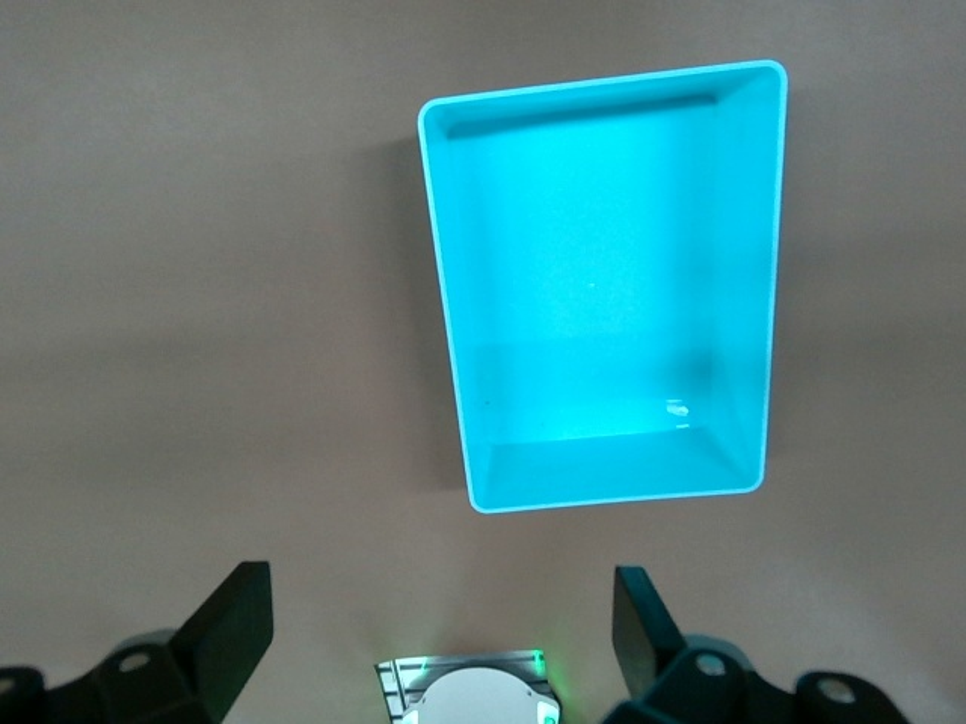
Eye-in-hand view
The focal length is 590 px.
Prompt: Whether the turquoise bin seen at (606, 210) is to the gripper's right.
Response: Yes

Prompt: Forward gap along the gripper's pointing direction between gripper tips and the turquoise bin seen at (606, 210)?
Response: 353 millimetres

